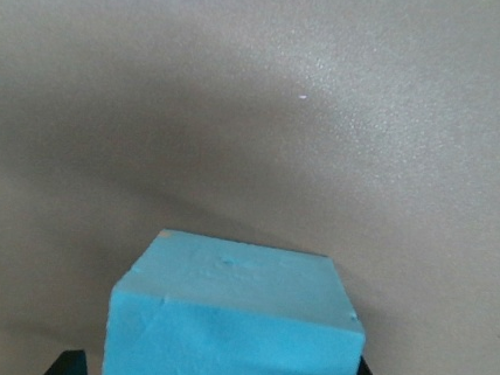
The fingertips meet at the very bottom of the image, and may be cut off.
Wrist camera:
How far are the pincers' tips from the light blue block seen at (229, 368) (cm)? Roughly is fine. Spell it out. six centimetres
